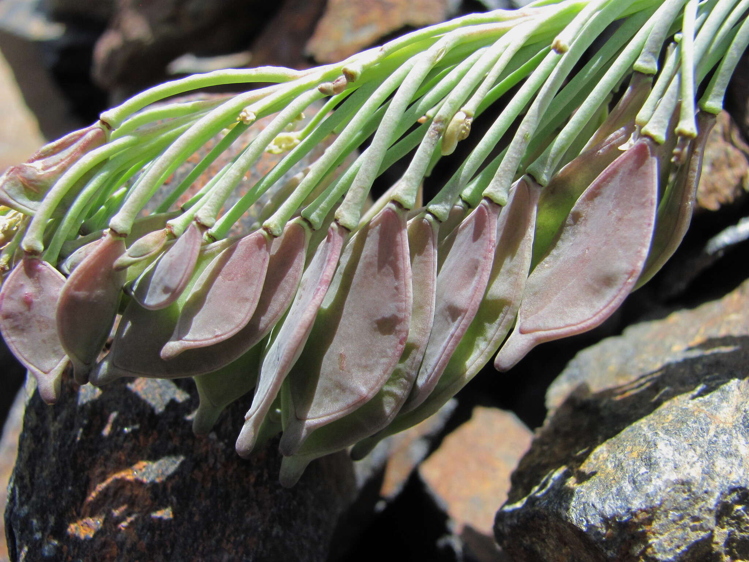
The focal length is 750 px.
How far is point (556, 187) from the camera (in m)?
0.03
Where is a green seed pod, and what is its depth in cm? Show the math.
Position in the image: (486, 313)
Endpoints: (358, 459), (540, 187)
Span in pixels = sqrt((540 - 358)^2 + (459 - 187)^2) = 327 px
Actual span: about 1.4 cm
Depth = focal length * actual span / span in pixels = 750 * 1.4 / 327 = 3.2 cm
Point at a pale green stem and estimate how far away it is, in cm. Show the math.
Position in the image: (195, 85)
Endpoints: (101, 115), (311, 71)
Span in pixels = sqrt((311 - 101)^2 + (115 - 71)^2) = 215 px
Actual span: about 1.0 cm
Depth = focal length * actual span / span in pixels = 750 * 1.0 / 215 = 3.5 cm
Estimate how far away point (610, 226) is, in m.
0.03
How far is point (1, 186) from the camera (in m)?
0.03
